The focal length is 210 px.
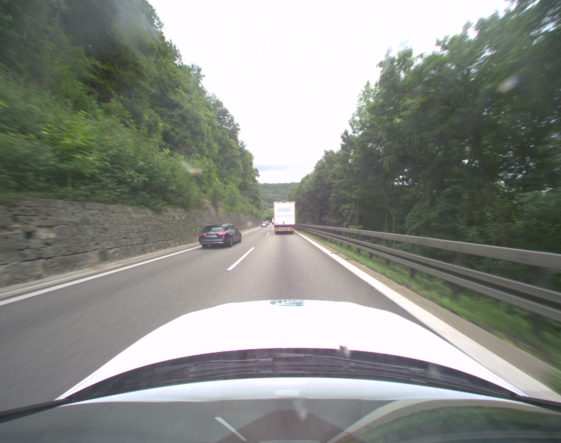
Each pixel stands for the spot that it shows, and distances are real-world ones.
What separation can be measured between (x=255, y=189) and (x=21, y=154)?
66.2m

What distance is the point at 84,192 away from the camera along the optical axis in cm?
806

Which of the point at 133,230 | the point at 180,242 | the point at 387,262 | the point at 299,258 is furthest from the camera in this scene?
the point at 180,242

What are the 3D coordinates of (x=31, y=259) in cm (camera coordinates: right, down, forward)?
(-687, 104, 570)

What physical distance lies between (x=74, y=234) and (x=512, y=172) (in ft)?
60.1

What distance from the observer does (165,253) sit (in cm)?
1113

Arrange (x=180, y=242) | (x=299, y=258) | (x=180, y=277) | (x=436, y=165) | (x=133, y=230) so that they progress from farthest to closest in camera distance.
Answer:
(x=180, y=242) → (x=436, y=165) → (x=133, y=230) → (x=299, y=258) → (x=180, y=277)

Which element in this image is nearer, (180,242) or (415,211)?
(415,211)

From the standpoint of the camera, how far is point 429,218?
11.1 m

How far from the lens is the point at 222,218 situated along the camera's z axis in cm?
2528

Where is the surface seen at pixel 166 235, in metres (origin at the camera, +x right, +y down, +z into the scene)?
(-6.99, 0.91, 12.41)

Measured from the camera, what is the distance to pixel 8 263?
524 cm

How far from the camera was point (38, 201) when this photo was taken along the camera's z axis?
628 centimetres

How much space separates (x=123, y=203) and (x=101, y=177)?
58.7 inches

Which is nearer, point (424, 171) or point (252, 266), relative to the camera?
point (252, 266)

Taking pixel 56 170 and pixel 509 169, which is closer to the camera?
pixel 56 170

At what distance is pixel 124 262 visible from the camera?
28.2 feet

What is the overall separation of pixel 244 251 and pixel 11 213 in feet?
26.0

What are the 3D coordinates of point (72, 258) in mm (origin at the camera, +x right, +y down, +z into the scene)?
(-6850, 1214, 6784)

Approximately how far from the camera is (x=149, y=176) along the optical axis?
11.3 metres

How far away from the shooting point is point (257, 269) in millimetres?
7001

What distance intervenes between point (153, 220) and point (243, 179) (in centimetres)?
5468

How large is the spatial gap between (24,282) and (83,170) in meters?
4.35
